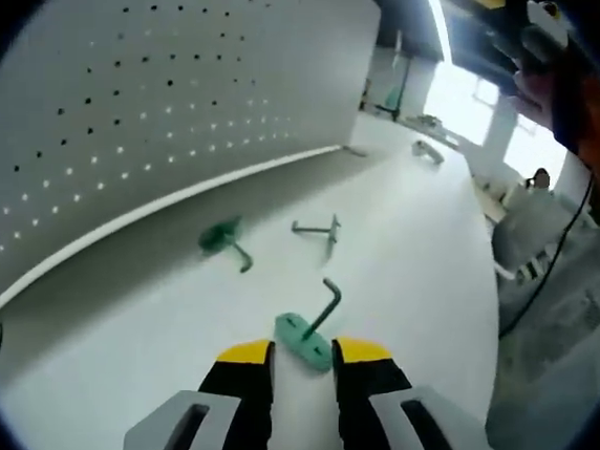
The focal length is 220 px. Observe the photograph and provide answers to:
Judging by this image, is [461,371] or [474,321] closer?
[461,371]

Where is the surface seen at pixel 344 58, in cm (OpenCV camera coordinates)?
(8.0, -30.5, 31.7)

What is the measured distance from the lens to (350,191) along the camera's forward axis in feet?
1.01

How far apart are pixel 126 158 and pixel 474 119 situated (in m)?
5.69

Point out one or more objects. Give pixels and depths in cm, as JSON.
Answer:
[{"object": "bench", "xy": [402, 284], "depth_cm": 17.8}]

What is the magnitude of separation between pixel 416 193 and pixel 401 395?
1.241 feet

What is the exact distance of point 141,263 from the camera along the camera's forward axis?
0.14m

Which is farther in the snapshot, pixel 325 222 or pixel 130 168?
pixel 325 222

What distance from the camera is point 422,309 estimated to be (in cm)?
15.7

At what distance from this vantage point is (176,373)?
0.297ft

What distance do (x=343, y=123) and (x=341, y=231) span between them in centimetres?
31.5

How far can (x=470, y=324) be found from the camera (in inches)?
5.78

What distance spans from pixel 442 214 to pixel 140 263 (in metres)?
0.41

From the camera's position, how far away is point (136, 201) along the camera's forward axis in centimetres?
17.8

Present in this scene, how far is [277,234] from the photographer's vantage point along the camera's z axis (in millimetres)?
205

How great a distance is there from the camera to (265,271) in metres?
0.17

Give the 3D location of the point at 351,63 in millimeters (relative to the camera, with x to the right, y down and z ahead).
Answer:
(100, -315, 341)

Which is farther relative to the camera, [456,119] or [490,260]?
[456,119]
